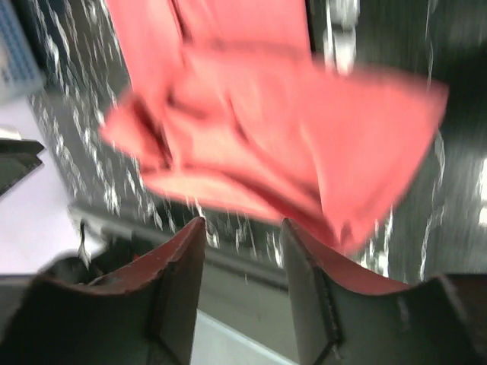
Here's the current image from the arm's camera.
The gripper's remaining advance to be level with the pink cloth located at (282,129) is 4.4 in.
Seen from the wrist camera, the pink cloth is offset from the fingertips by 1.3 in right.
